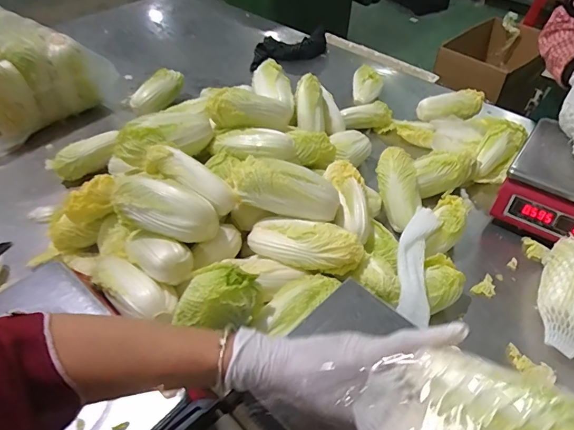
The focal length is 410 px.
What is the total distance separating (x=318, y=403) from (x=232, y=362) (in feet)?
0.25

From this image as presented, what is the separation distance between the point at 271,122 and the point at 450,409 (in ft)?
1.90

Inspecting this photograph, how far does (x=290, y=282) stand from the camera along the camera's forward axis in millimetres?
550

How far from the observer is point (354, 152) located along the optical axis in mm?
826

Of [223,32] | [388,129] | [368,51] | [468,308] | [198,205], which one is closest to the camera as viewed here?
[198,205]

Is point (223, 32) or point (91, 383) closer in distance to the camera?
point (91, 383)

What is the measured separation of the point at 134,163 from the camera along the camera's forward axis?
699mm

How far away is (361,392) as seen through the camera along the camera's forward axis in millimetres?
319

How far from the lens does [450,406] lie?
276 mm

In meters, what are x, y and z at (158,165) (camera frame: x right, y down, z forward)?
(-0.189, -0.074, 0.627)

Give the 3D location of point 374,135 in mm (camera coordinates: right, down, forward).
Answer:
(210, -190, 974)

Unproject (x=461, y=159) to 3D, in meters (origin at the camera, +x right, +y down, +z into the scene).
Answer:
(0.342, -0.108, 0.783)

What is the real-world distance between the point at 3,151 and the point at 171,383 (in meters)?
0.88

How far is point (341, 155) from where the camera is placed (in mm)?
781

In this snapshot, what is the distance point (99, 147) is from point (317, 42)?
0.72 m

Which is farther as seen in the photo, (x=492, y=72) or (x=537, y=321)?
(x=492, y=72)

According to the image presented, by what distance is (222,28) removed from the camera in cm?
130.1

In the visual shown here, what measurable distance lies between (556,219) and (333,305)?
0.48 metres

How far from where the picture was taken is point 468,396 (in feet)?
0.89

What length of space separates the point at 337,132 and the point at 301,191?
0.31 meters

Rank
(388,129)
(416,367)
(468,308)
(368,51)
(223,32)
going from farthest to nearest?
1. (368,51)
2. (223,32)
3. (388,129)
4. (468,308)
5. (416,367)

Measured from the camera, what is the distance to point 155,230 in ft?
1.96
